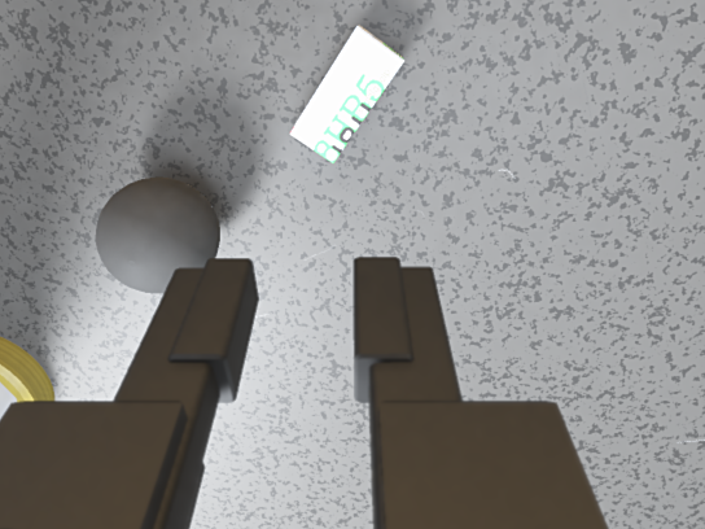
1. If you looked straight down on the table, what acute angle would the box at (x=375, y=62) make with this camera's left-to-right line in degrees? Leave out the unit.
56
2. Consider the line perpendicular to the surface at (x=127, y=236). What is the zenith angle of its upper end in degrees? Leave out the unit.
24
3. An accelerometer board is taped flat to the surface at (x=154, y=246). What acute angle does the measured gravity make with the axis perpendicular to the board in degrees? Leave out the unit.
25
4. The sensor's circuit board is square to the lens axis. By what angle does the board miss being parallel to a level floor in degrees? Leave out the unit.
29
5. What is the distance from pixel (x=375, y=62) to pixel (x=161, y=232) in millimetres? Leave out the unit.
117
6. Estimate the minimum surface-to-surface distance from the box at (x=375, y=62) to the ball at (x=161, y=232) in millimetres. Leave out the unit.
53
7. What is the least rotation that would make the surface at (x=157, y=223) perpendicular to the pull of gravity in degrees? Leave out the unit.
43
